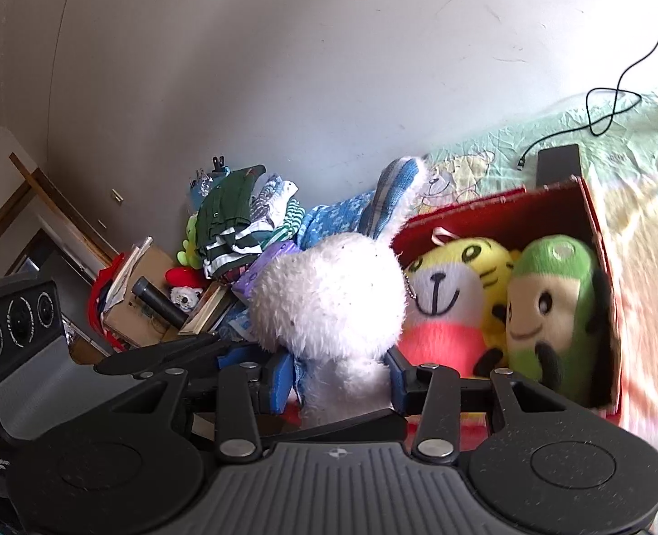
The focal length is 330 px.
Q1. i need the depth for the spot at x=268, y=253
[A] 73.0cm
[B] 246.2cm
[C] 134.1cm
A1. [A]

Q2. depth from camera for the spot at x=124, y=341
[A] 217.4cm
[B] 432.7cm
[C] 109.3cm
A2. [C]

Q3. Between the spot at x=217, y=33 and the spot at x=124, y=341, what's the distance?
[A] 231.2cm
[B] 1068.6cm
[C] 497.1cm
[D] 107.5cm
A3. [D]

